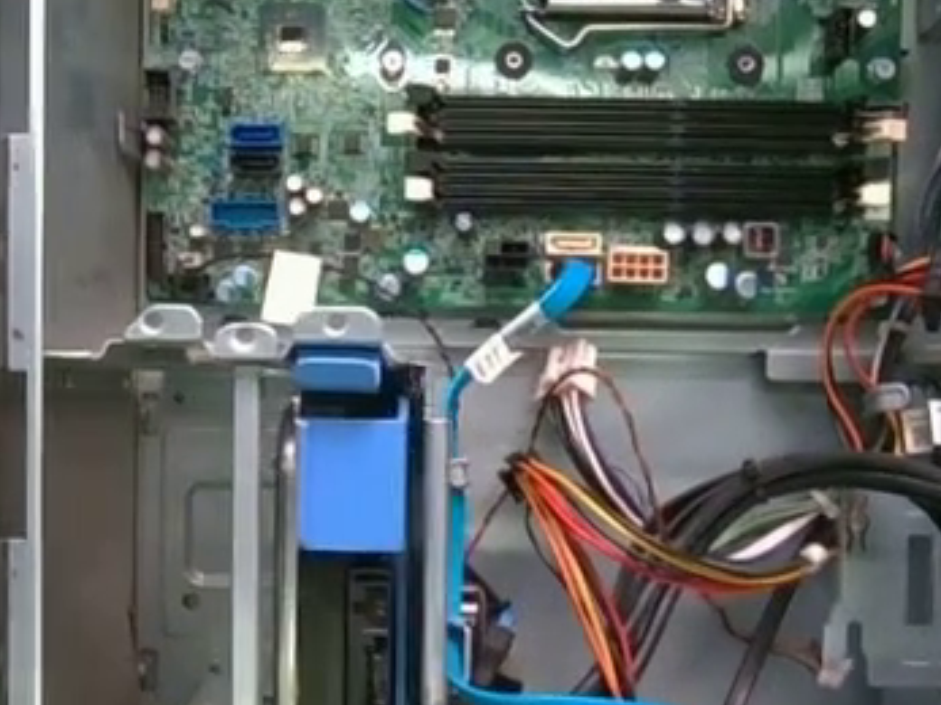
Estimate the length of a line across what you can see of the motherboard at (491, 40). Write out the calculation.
Physical size ≈ 24.6 cm
Edge pixels: (147, 40), (901, 40)
Apparent size = 901 - 147 = 754 px
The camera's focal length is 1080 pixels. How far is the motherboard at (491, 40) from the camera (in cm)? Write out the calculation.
Depth = focal length · physical size / apparent size = 1080 · 24.6 / 754 = 35.2 cm
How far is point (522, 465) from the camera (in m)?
0.331
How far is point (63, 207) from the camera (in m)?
0.287
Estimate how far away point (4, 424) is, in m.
0.202
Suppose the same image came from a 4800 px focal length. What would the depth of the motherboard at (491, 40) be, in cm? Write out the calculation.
Depth = focal length · physical size / apparent size = 4800 · 24.6 / 754 = 156.6 cm
